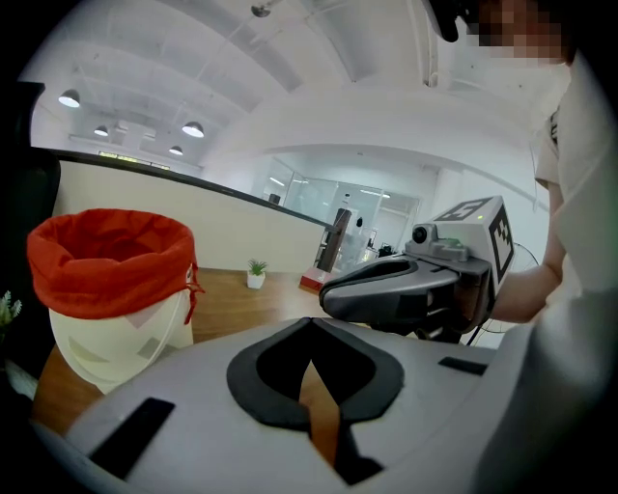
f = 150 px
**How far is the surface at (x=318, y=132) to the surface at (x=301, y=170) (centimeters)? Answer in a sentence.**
The actual distance between the surface at (x=318, y=132) and the surface at (x=301, y=170) is close to 218.7 cm.

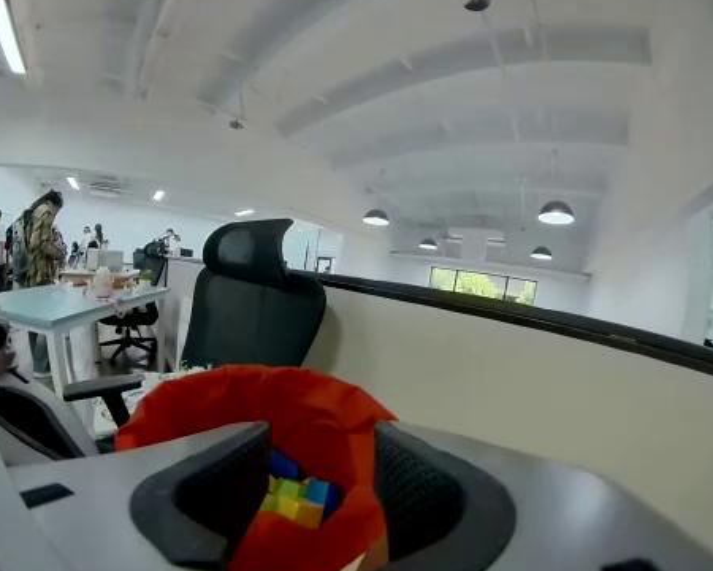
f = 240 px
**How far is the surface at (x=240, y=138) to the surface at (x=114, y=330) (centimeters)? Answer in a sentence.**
The actual distance between the surface at (x=240, y=138) and the surface at (x=114, y=330) is close to 356.8 cm.

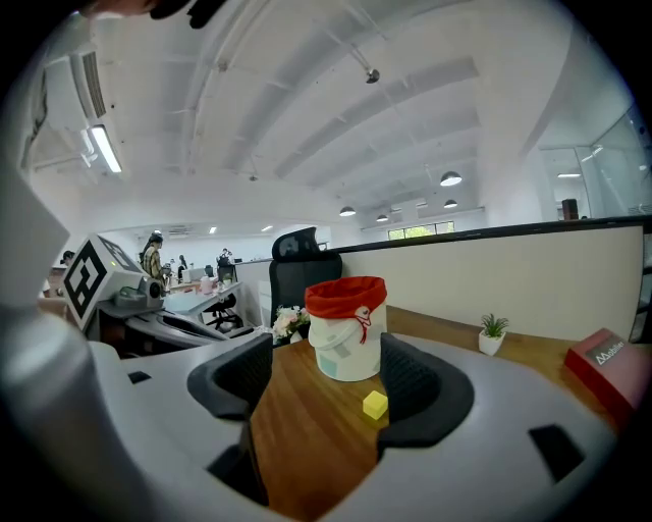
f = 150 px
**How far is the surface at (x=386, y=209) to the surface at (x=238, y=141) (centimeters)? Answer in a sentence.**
The actual distance between the surface at (x=386, y=209) and the surface at (x=238, y=141) is close to 552.5 cm.

